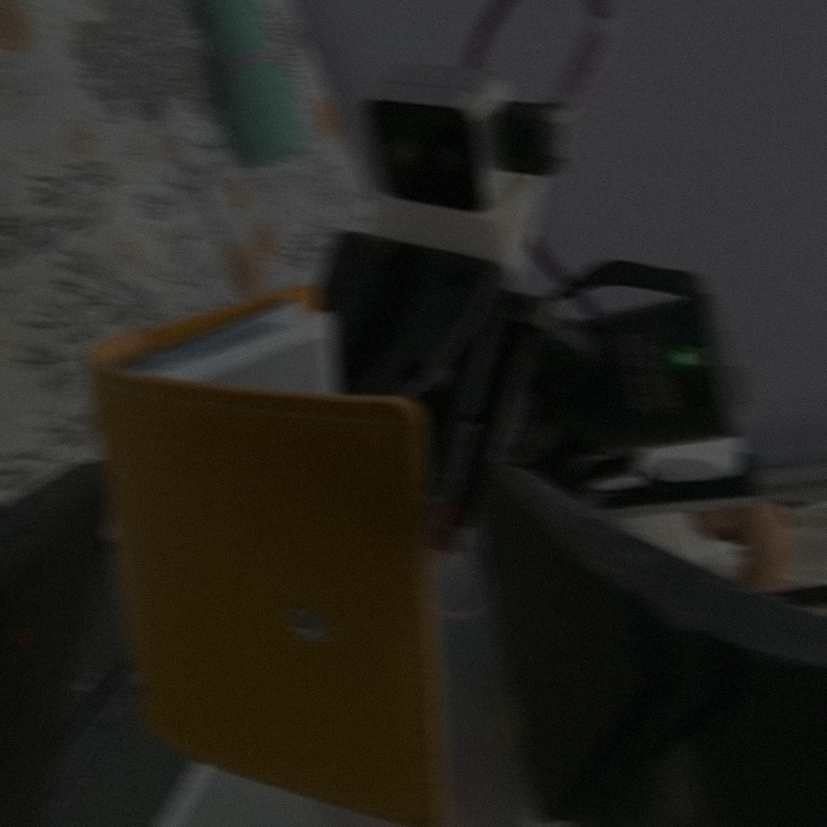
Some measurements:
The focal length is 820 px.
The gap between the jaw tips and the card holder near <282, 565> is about 23mm.
